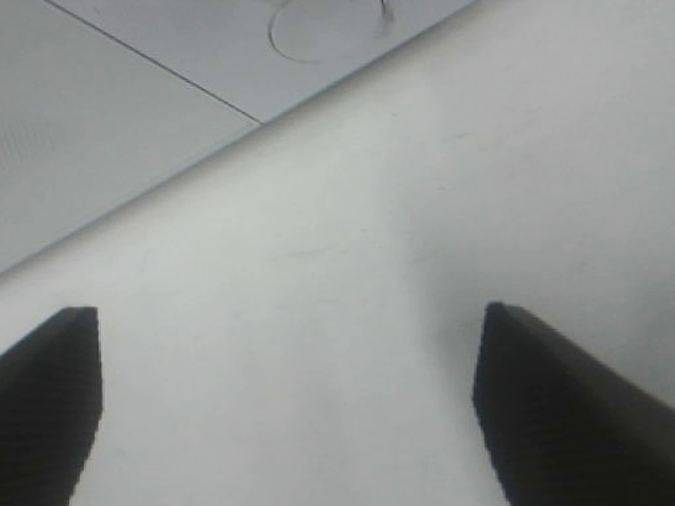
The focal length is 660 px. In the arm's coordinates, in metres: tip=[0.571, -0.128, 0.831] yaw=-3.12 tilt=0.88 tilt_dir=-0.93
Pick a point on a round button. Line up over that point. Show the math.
Round button: pixel (326, 17)
Going straight down, the gripper lands at: (464, 370)
Offset right in the picture ≈ -0.019 m
Offset up in the picture ≈ 0.101 m
Picture right, in the arm's axes = (cos(yaw), sin(yaw)) = (cos(-3.12), sin(-3.12)) = (-1.000, -0.022)
Picture up, in the arm's axes = (-sin(yaw), cos(yaw)) = (0.022, -1.000)
Move = offset right × picture right + offset up × picture up = -0.019 × (-1.000, -0.022) + 0.101 × (0.022, -1.000) = (0.021, -0.101) m
New position = tip + move = (0.571, -0.128) + (0.021, -0.101) = (0.592, -0.229) m
Distance to move = √(0.021² + (-0.101)²) = 0.103 m
Lined up before the move (within 0.02 m)? 0.103 ≥ 0.02, so no
